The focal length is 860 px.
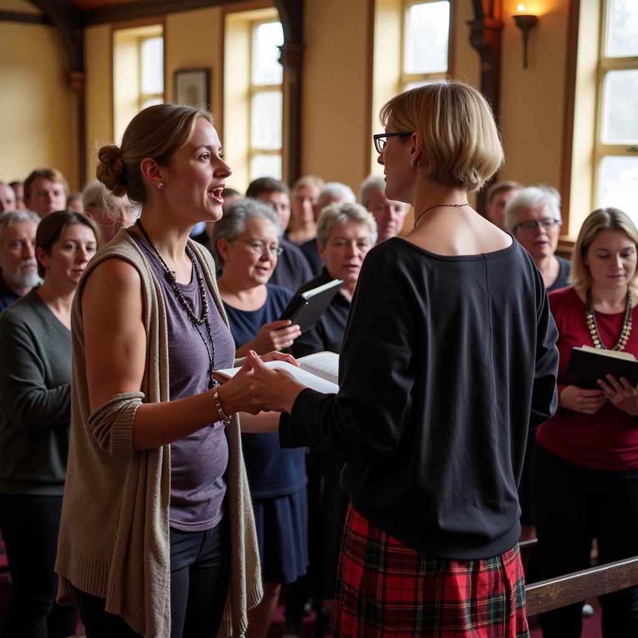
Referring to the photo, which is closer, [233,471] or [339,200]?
[233,471]

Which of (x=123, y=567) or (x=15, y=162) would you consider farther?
(x=15, y=162)

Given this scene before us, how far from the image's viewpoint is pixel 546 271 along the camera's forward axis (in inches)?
150

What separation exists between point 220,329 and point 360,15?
6.35m

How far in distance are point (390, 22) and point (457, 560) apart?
6736mm

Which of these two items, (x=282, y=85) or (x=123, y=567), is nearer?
(x=123, y=567)

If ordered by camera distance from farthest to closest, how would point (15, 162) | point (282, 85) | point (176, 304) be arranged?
point (15, 162)
point (282, 85)
point (176, 304)

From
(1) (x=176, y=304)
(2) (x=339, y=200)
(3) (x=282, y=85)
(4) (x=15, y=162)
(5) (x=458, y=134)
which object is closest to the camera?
(5) (x=458, y=134)

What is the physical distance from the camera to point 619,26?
5750 mm

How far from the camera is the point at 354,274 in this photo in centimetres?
328

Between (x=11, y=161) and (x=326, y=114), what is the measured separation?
525cm

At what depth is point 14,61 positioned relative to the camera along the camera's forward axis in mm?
11211

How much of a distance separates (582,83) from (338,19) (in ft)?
9.07

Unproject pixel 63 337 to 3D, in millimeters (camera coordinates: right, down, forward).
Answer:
(-769, 55, 2588)

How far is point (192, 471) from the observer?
1.72m

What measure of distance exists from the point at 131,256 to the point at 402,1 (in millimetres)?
6491

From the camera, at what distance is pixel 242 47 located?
30.2ft

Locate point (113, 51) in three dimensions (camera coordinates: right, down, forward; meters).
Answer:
(-2.59, -3.37, 10.83)

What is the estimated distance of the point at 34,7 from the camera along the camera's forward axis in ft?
37.1

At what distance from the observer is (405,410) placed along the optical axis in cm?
135

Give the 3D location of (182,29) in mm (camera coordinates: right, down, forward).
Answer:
(-1522, -3236, 9625)

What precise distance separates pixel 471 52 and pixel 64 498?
18.5ft

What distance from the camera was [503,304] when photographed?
4.68 ft
